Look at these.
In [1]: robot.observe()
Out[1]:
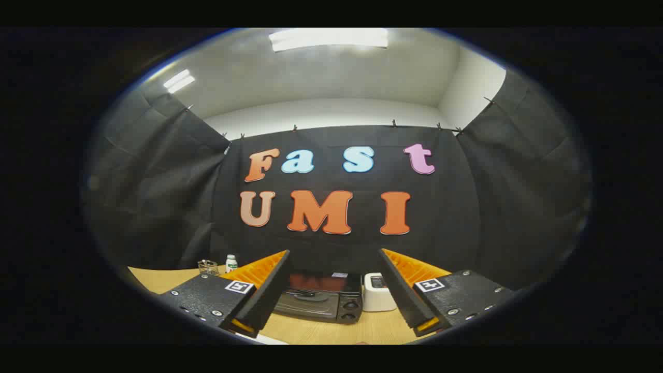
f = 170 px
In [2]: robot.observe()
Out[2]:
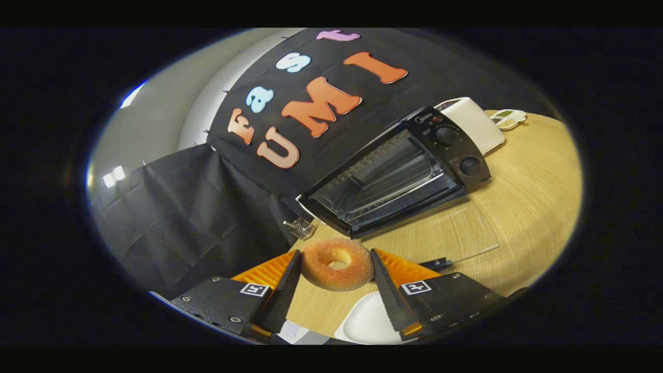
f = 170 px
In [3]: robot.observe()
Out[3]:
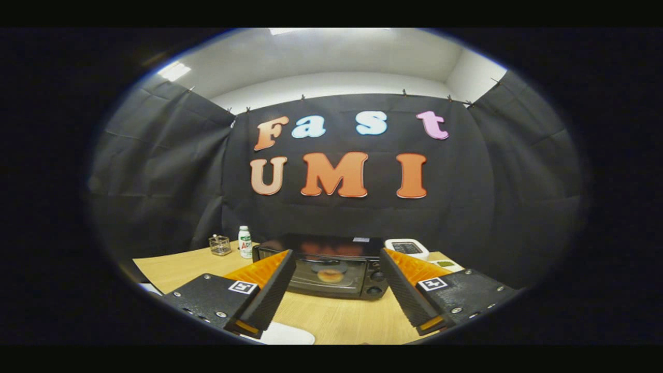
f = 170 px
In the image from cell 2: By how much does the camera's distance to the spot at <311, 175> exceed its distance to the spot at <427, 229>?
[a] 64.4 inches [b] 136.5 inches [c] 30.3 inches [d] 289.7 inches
c
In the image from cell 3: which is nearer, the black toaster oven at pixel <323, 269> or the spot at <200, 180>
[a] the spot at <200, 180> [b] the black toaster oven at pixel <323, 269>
b
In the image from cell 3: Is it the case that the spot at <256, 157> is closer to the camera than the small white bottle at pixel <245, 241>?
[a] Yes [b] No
b
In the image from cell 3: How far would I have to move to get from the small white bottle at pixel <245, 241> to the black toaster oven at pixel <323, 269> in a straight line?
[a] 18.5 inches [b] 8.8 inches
a
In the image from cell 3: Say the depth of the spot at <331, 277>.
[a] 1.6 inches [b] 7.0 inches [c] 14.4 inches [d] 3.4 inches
c
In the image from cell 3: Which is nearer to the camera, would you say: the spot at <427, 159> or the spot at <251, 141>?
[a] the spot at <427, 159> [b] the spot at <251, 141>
a
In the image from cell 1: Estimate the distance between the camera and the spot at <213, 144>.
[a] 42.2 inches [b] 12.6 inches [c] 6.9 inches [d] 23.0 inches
a
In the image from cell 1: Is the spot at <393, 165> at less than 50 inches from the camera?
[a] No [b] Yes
b
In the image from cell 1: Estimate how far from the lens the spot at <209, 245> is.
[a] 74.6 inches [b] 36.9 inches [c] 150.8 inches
b
